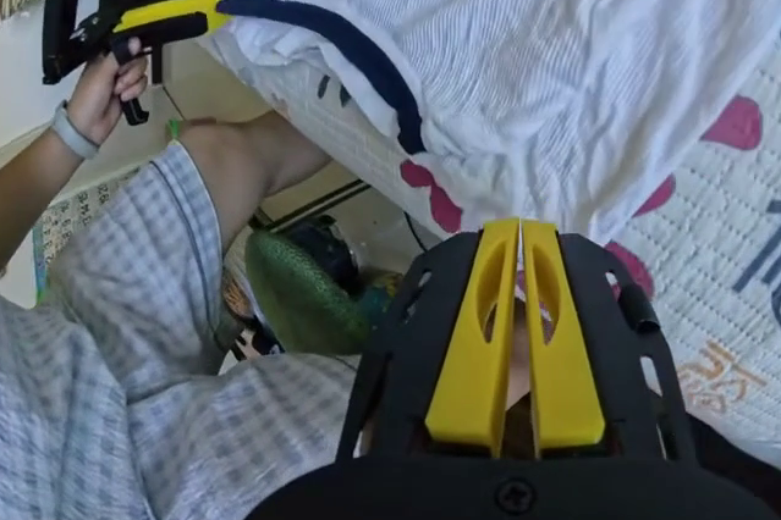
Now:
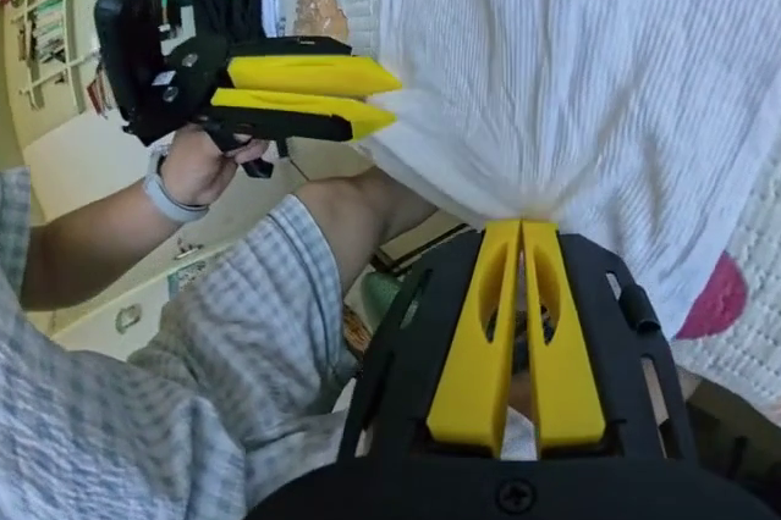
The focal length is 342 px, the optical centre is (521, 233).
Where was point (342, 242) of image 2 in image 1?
[227, 195]
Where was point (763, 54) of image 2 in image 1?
[709, 126]
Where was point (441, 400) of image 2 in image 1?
on the gripper
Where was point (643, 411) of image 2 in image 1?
on the gripper
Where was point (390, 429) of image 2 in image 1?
on the gripper
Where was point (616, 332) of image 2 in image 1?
on the gripper
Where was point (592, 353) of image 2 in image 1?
on the gripper
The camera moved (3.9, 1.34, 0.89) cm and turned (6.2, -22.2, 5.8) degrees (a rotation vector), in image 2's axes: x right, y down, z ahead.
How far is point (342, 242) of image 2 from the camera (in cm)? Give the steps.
In image 1: (227, 195)
Lens distortion: too large to triangulate
Depth ≈ 37.6 cm
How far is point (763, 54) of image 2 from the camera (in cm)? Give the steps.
In image 1: (709, 126)
Lens distortion: too large to triangulate
Depth ≈ 8.0 cm
